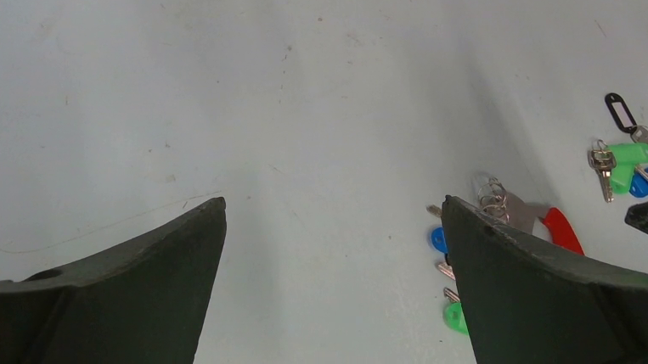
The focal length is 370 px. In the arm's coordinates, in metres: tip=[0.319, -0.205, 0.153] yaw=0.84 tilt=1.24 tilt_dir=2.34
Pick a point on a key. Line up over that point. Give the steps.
Key: pixel (641, 137)
Where the gripper would land: (300, 251)
Gap right in the picture ~ 0.359 m
Gap up in the picture ~ 0.124 m
Picture right, in the arm's axes = (cos(yaw), sin(yaw)) = (cos(0.84), sin(0.84)) = (0.667, 0.745)
Picture up, in the arm's axes = (-sin(yaw), cos(yaw)) = (-0.745, 0.667)
Move = gap right * picture right + gap up * picture up = 0.359 * (0.667, 0.745) + 0.124 * (-0.745, 0.667) = (0.147, 0.350) m
Goal = tip + move = (0.319, -0.205) + (0.147, 0.350) = (0.466, 0.145) m
Length of the move = sqrt(0.147**2 + 0.350**2) = 0.380 m
Lined up to begin with (within 0.02 m)? 0.380 >= 0.02, so no
